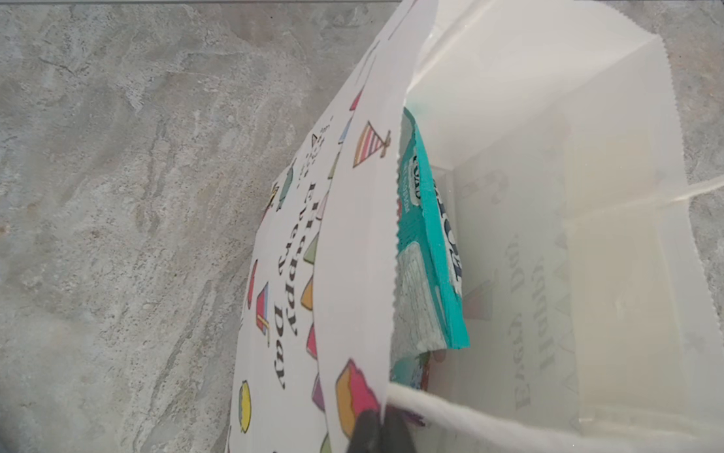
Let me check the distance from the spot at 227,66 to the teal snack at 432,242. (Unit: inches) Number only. 12
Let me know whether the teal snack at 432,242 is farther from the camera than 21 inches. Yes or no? No
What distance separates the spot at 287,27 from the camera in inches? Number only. 18
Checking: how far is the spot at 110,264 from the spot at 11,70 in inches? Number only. 7
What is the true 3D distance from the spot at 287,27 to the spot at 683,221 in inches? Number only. 15
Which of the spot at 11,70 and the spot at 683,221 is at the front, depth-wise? spot at 683,221
